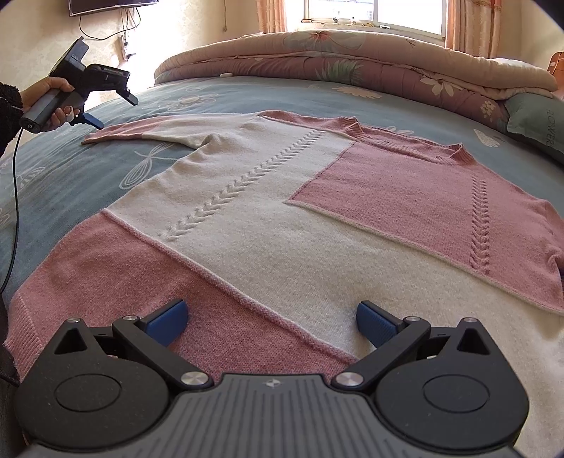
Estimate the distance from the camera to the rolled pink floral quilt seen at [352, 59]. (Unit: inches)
28.4 inches

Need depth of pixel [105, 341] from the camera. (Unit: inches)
2.9 inches

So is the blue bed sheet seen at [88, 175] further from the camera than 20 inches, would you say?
no

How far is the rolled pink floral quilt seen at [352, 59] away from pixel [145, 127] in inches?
28.7 inches

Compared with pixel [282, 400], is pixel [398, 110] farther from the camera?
yes

